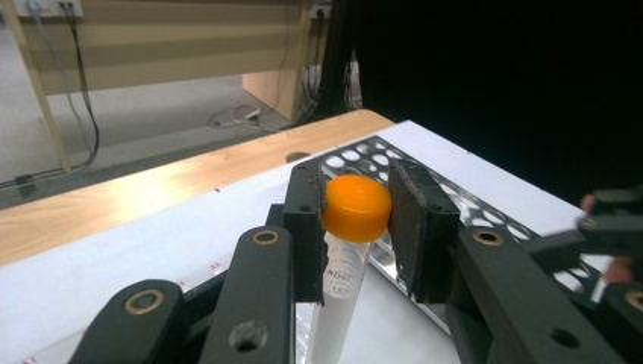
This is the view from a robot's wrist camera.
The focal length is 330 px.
Prompt: Give me the range from the camera to the surface at (x=238, y=126). I need it in feet. Answer in a sentence.
Response: I'd estimate 6.3 ft.

Prompt: Out of the surface at (x=269, y=69) and the surface at (x=439, y=114), which is closer in? Answer in a sentence.
Response: The surface at (x=439, y=114) is the nearer one.

Prompt: The surface at (x=619, y=23) or the surface at (x=82, y=62), farther from camera? Answer in a sentence.
Response: It would be the surface at (x=82, y=62).

Prompt: Need depth of the surface at (x=72, y=176) from the camera. I need it in feet. Tell me briefly.
Response: Looks like 4.5 ft.

